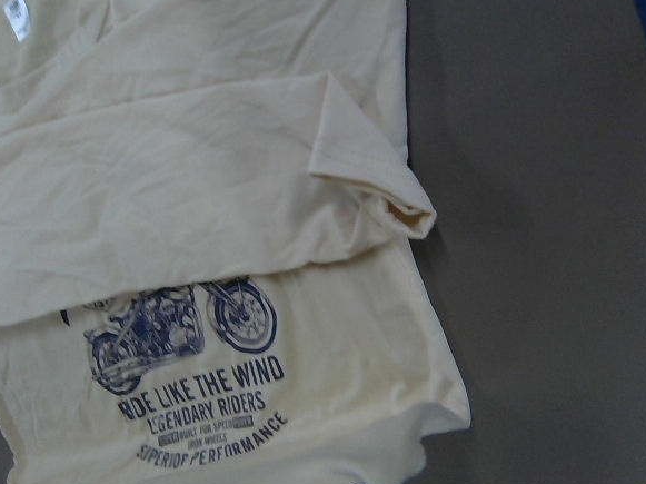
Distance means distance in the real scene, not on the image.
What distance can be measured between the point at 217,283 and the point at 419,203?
0.494 feet

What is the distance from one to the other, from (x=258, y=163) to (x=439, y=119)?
109mm

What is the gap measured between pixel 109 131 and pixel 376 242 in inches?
7.53

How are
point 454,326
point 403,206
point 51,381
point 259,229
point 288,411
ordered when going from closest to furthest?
point 403,206, point 454,326, point 259,229, point 288,411, point 51,381

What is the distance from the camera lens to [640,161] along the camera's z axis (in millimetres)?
244

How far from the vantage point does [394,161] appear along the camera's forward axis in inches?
10.30

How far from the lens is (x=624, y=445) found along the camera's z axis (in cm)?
27.5

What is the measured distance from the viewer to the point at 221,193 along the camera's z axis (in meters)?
0.322

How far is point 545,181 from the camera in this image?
0.855ft

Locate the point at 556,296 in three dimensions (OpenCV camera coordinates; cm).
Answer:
(12.4, 2.9, 27.1)

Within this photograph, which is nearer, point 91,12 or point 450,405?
point 450,405

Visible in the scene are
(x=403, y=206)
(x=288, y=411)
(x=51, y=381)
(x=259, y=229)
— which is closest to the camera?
(x=403, y=206)

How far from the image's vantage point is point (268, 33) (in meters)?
0.291

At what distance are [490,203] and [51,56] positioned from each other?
0.295m

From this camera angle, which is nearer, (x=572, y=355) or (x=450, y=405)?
(x=572, y=355)

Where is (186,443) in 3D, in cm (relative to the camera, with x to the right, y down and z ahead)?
(-9.9, 14.6, 37.6)

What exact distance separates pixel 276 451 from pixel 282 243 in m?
0.146

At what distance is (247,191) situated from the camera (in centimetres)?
31.6

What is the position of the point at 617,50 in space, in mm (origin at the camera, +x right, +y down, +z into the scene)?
(138, -90, 237)

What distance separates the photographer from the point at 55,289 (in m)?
0.390

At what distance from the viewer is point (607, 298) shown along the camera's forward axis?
0.861ft

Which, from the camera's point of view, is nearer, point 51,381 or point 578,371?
point 578,371

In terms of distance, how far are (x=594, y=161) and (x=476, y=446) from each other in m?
0.175
